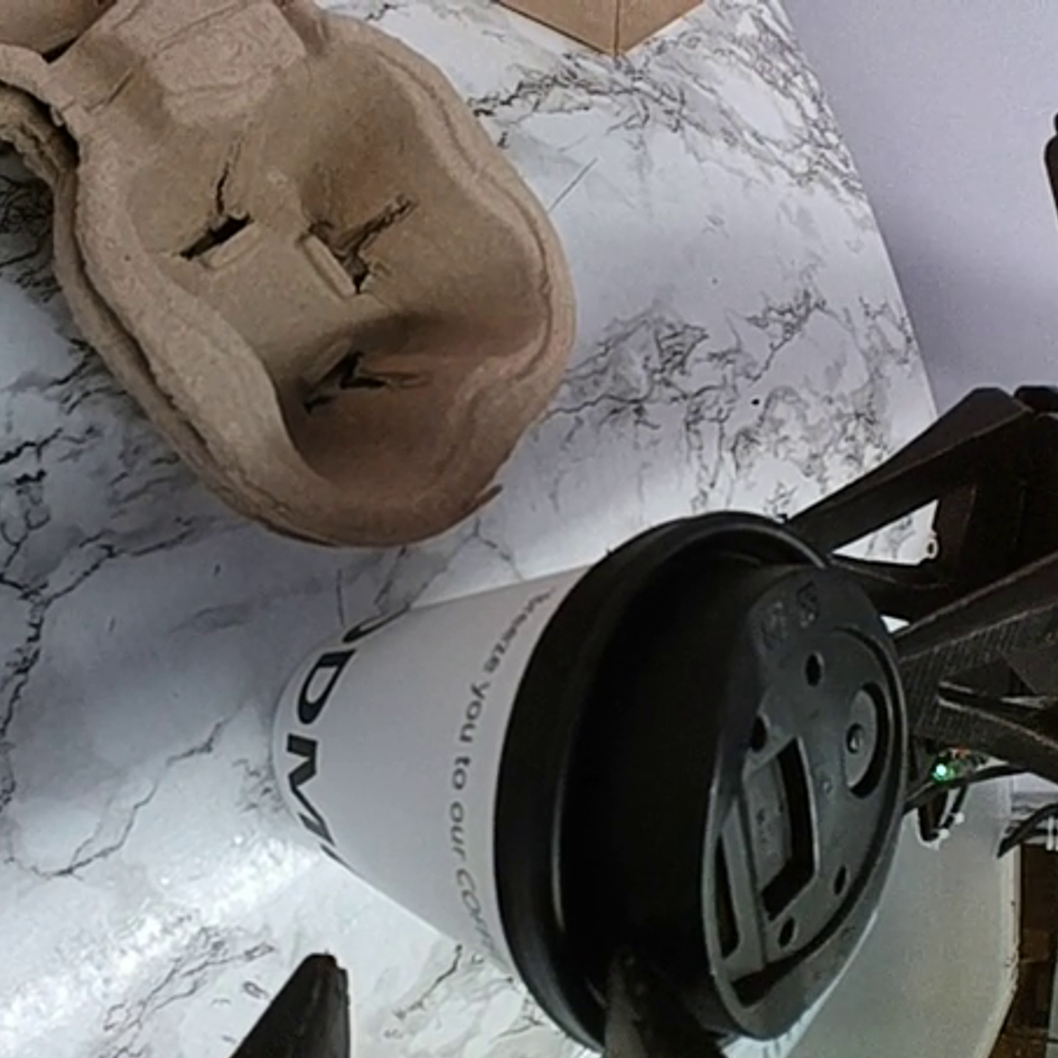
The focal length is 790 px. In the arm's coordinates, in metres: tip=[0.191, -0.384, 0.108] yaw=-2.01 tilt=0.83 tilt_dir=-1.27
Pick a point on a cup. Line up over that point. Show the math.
Cup: at (643, 753)
Going straight down, the gripper lands at: (205, 839)
Error right in the image ~ 0.014 m
Error up in the image ~ 0.031 m
Image right, in the arm's axes = (cos(yaw), sin(yaw)) = (cos(-2.01), sin(-2.01)) = (-0.425, -0.905)
Image up, in the arm's axes = (-sin(yaw), cos(yaw)) = (0.905, -0.425)
Move = error right * image right + error up * image up = 0.014 * (-0.425, -0.905) + 0.031 * (0.905, -0.425) = (0.022, -0.026) m
New position = tip + move = (0.191, -0.384) + (0.022, -0.026) = (0.213, -0.410) m
Distance to move = sqrt(0.022**2 + (-0.026)**2) = 0.034 m
Lined up to begin with (within 0.02 m)? 0.034 >= 0.02, so no
